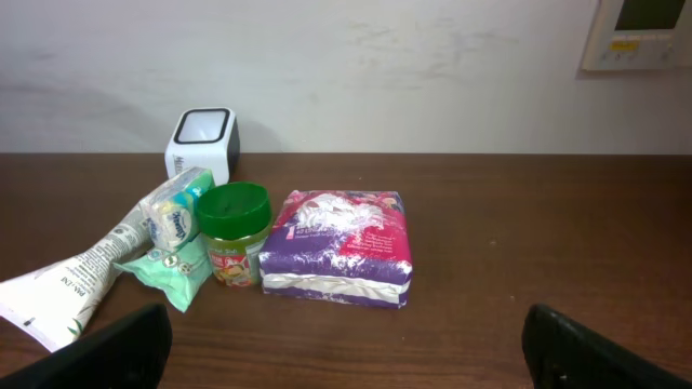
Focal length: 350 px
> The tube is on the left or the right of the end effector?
left
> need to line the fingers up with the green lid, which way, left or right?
left
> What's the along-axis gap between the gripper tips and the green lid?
20.4 cm
